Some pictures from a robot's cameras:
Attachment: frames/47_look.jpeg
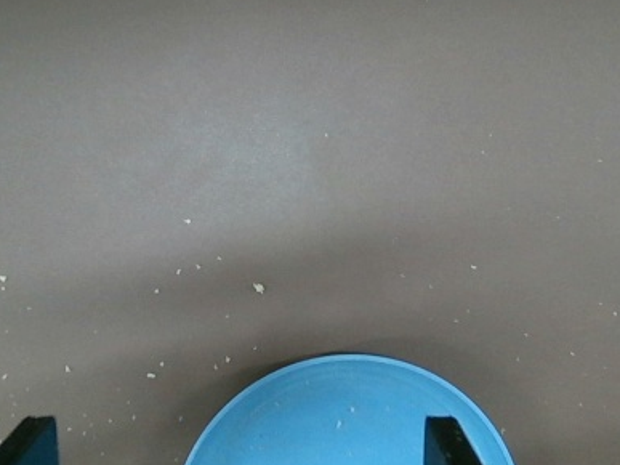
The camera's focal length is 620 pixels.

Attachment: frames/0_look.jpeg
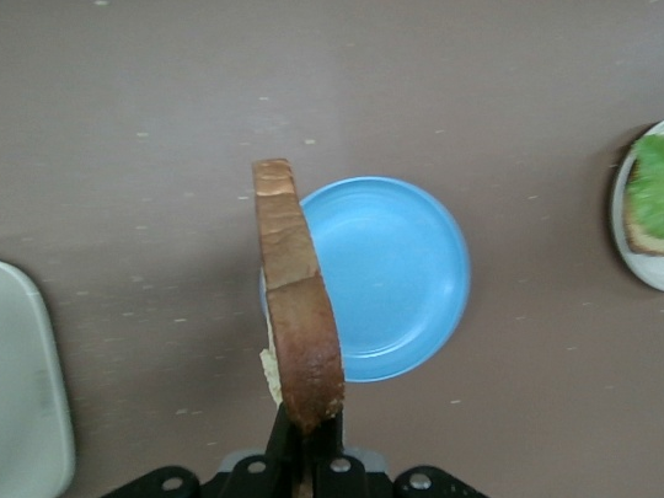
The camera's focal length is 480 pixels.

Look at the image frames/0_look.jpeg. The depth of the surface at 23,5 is 0.393m.
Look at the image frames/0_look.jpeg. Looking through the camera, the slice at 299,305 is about 0.136m away.
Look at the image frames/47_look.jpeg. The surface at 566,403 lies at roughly 0.394m from the camera.
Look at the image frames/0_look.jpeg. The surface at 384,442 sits 0.502m from the camera.
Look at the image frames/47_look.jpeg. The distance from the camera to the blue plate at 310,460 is 0.371m.
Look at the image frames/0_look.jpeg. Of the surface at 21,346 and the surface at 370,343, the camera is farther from the surface at 370,343.
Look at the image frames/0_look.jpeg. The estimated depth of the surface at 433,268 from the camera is 0.476m.
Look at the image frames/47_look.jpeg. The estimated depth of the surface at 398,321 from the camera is 0.380m.
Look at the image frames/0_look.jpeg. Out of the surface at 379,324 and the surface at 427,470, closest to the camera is the surface at 427,470.
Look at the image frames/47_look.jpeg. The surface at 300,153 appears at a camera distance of 0.369m.
